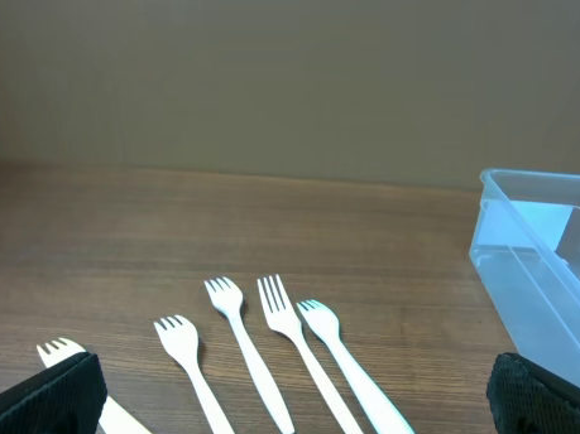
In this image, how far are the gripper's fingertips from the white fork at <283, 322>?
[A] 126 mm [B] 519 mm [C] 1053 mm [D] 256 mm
D
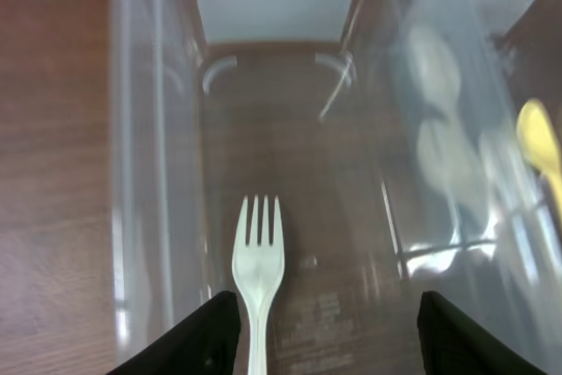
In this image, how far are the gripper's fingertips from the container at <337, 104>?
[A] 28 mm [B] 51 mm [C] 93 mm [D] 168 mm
D
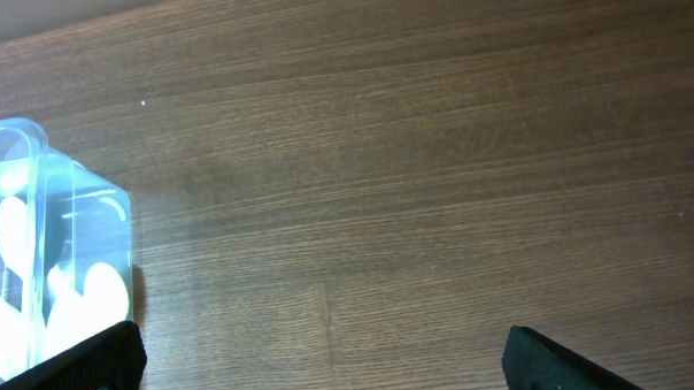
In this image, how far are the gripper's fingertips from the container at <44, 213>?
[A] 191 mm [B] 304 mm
A
